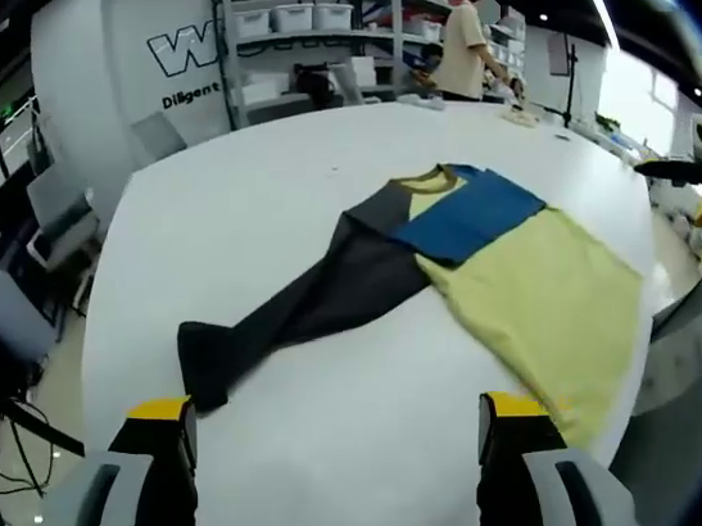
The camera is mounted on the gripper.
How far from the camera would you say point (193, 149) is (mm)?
around 750 millimetres
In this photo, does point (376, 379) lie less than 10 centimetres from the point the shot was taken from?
no
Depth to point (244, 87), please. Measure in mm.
around 1545 millimetres
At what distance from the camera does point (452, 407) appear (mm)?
around 178 millimetres
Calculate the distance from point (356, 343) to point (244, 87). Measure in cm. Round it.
around 202 centimetres
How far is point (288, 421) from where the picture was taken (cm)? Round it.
around 18 centimetres
